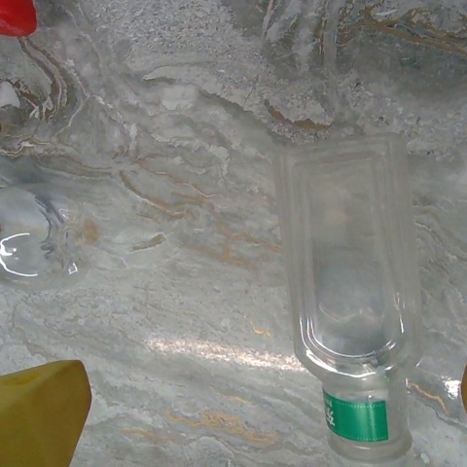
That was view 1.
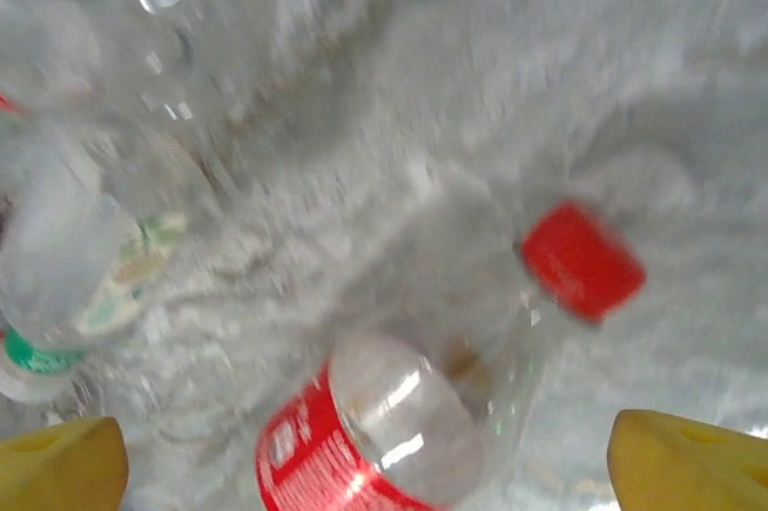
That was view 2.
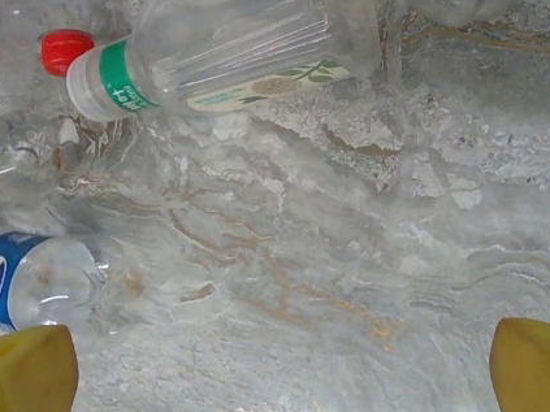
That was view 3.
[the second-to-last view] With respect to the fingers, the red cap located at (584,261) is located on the right.
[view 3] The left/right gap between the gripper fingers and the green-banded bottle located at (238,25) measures 1.7 centimetres left.
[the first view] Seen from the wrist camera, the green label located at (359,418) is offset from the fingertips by 3.7 centimetres right.
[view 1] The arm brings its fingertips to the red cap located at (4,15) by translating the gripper 15.0 centimetres left, 9.3 centimetres up and 17.4 centimetres forward.
